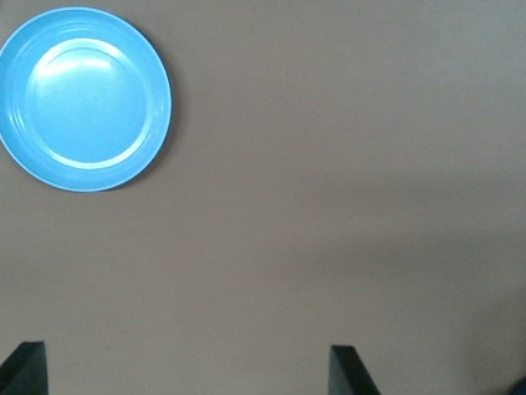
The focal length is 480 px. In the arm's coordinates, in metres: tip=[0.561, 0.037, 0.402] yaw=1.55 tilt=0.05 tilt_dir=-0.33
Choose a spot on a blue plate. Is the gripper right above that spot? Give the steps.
Blue plate: pixel (81, 99)
Going straight down, the gripper lands at: (216, 176)
Gap right in the picture ≈ -0.150 m
Gap up in the picture ≈ 0.090 m
Picture right, in the arm's axes = (cos(yaw), sin(yaw)) = (cos(1.55), sin(1.55)) = (0.021, 1.000)
Picture up, in the arm's axes = (-sin(yaw), cos(yaw)) = (-1.000, 0.021)
Move = gap right * picture right + gap up * picture up = -0.150 * (0.021, 1.000) + 0.090 * (-1.000, 0.021) = (-0.093, -0.148) m
Goal = tip + move = (0.561, 0.037) + (-0.093, -0.148) = (0.468, -0.111) m
Distance to move = sqrt((-0.093)^2 + (-0.148)^2) = 0.175 m
Lined up (within 0.02 m)? 0.175 >= 0.02, so no
